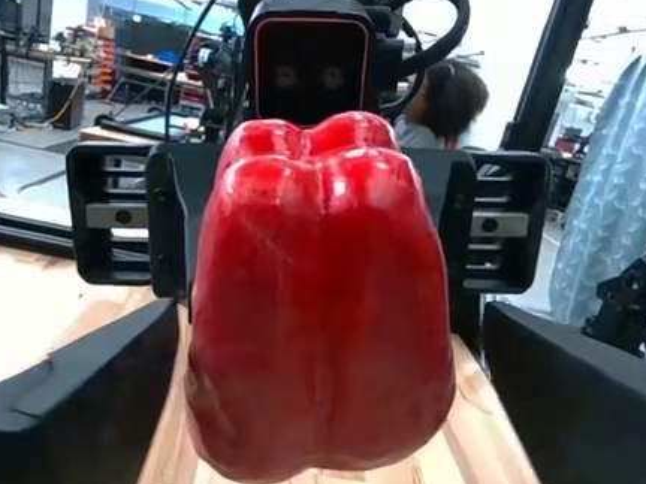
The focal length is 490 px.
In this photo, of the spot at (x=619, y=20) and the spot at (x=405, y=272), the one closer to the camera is the spot at (x=405, y=272).
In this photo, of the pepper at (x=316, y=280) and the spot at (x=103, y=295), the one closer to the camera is the pepper at (x=316, y=280).
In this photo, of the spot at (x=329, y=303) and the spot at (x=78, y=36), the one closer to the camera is the spot at (x=329, y=303).
